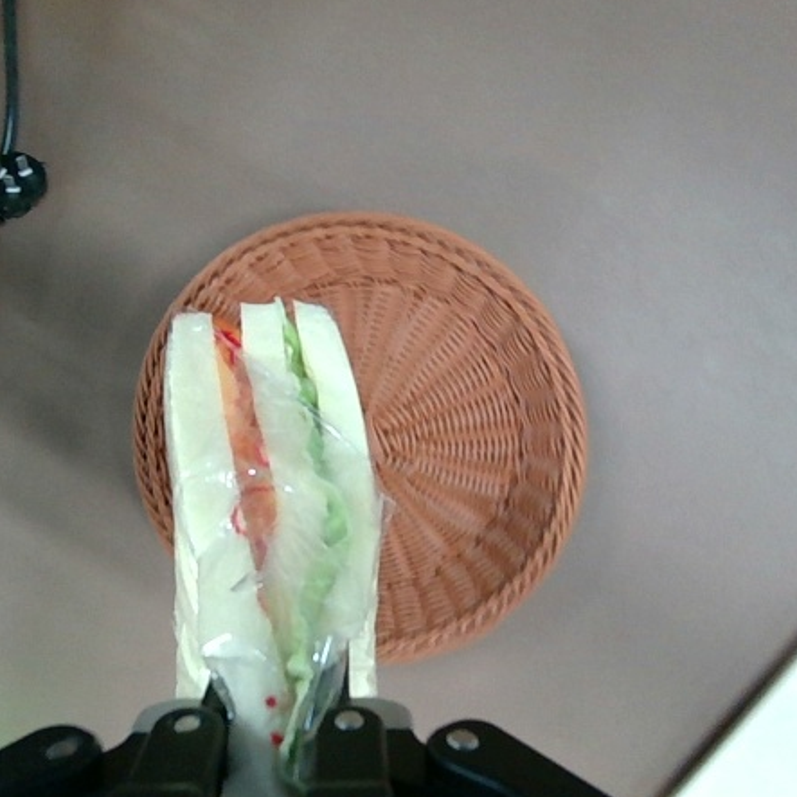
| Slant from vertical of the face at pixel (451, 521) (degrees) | 88 |
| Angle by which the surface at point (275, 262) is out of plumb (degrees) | 32 |
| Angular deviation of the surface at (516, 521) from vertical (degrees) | 33 |
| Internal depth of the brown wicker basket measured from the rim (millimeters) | 42 |
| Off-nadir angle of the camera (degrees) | 9 |
